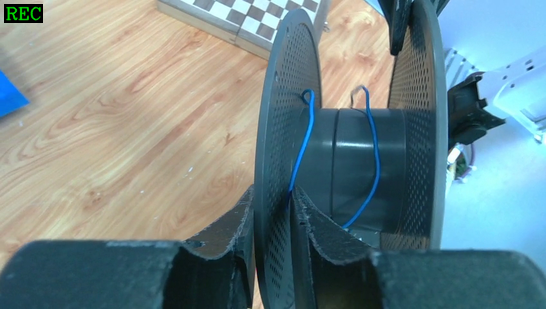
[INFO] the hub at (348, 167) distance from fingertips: 2 inches
